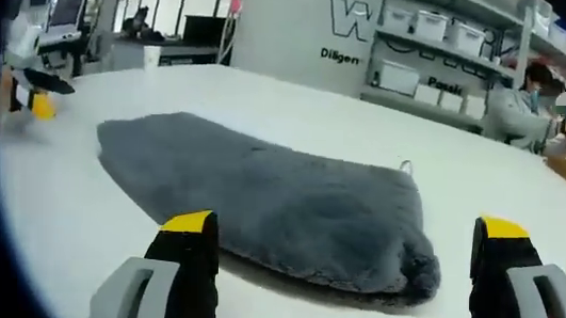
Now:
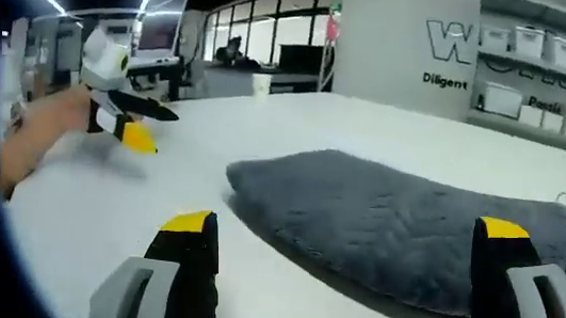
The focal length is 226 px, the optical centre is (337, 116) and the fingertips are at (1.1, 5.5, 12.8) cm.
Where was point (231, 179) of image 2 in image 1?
[100, 138]
